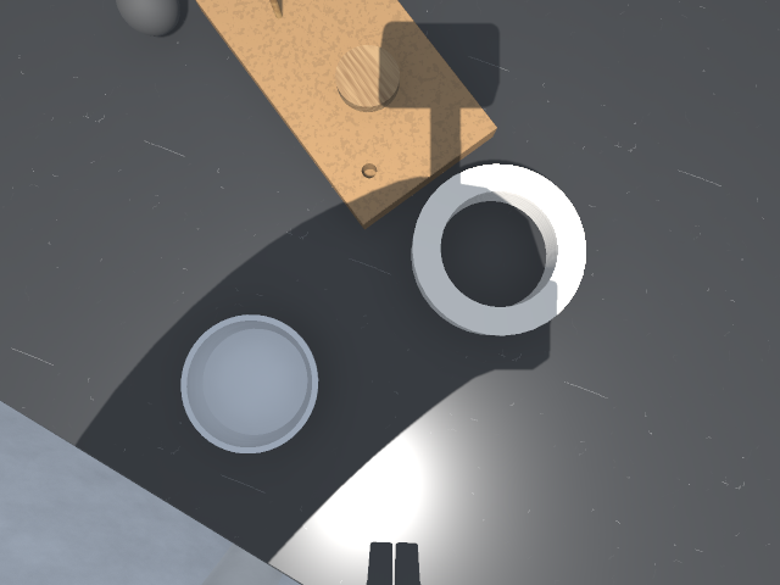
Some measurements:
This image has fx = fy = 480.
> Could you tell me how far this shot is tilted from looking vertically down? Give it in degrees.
5 degrees
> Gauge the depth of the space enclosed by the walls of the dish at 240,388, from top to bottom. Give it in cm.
1.3 cm
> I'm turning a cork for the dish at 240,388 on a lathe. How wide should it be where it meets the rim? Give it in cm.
8.1 cm
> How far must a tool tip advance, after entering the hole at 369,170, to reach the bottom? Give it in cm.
1.2 cm
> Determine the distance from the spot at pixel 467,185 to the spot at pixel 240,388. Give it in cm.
20.2 cm
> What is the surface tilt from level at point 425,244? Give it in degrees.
0 degrees
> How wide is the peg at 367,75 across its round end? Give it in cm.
4.3 cm
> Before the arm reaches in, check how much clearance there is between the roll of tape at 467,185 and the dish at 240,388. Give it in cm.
8.3 cm
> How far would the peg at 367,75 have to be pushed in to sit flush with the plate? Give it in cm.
0.8 cm
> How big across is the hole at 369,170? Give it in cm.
1.0 cm
